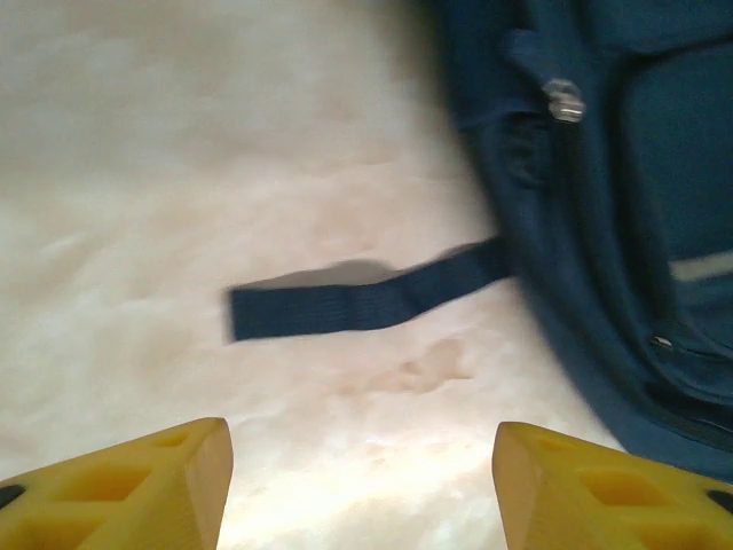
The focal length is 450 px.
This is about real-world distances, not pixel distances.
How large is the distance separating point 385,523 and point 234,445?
3.73 inches

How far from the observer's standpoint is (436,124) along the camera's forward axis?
248mm

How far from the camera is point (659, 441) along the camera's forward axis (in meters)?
0.244

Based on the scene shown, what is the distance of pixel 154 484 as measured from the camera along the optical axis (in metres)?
0.066

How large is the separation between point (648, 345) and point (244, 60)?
24.5cm

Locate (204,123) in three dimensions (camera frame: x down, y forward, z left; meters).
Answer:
(-0.073, 0.211, 0.073)

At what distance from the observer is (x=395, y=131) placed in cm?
24.1

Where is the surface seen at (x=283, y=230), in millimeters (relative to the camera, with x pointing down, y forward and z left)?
(-24, 223, 37)

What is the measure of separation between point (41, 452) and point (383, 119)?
22.3 cm

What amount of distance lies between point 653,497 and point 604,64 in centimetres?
20.5

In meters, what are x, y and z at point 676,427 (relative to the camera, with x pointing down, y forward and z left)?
(0.078, 0.233, -0.166)

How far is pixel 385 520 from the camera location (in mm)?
243

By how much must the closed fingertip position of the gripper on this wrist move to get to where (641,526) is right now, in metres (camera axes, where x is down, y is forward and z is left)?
(-0.002, -0.035, -0.037)

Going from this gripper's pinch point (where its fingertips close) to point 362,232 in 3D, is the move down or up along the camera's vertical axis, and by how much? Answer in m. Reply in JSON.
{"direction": "up", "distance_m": 0.059}

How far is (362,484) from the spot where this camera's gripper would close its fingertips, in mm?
163

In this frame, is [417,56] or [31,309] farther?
[417,56]

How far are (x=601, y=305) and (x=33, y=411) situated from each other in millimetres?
266

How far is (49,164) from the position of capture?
0.191 meters

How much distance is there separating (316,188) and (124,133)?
0.090m

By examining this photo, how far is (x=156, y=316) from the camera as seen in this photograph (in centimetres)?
20.6

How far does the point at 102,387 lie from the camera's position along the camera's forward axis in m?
0.199

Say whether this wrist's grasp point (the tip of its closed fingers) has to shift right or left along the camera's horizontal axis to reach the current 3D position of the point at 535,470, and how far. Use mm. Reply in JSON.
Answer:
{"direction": "right", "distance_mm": 28}

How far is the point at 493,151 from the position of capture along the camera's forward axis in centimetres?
20.6
